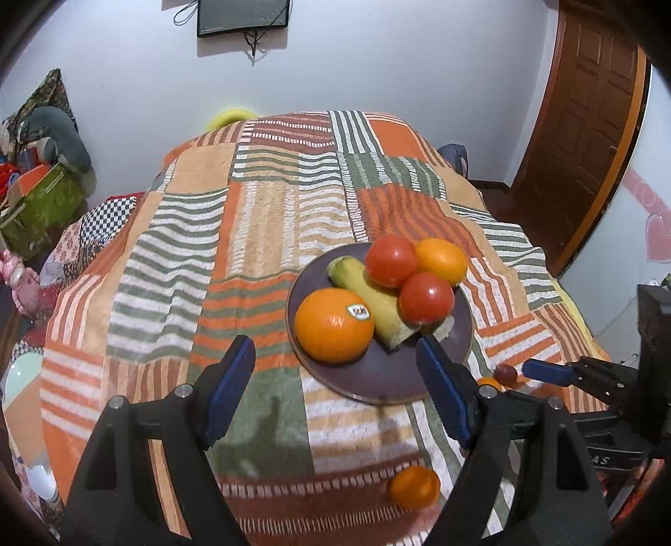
Judged by actual dimensions rather than image size, the smaller of the stickered orange at column 334, row 326 and the tomato at column 392, row 256 is the tomato.
The tomato at column 392, row 256 is the target; the vertical direction the dark plate at column 383, row 378 needs to travel in the image is up.
